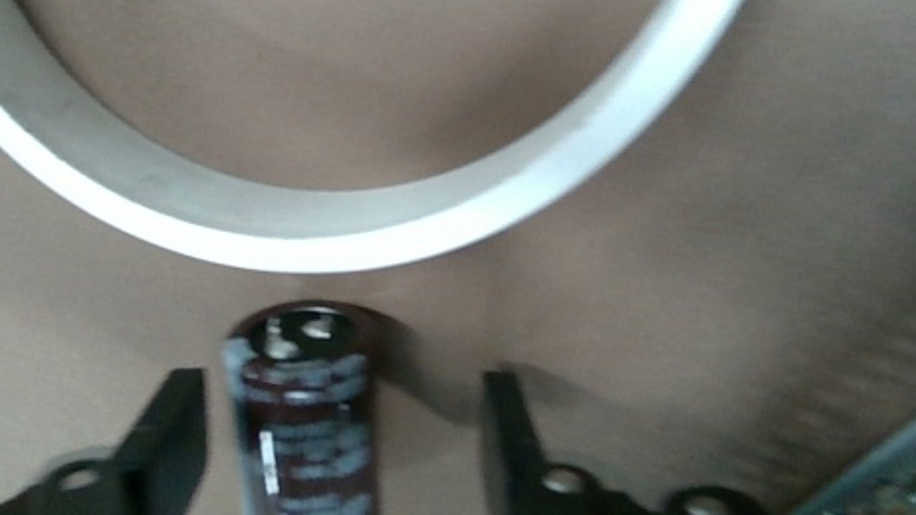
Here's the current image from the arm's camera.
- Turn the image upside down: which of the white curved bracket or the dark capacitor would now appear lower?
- The white curved bracket.
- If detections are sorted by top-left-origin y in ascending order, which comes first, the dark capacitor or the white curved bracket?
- The white curved bracket.
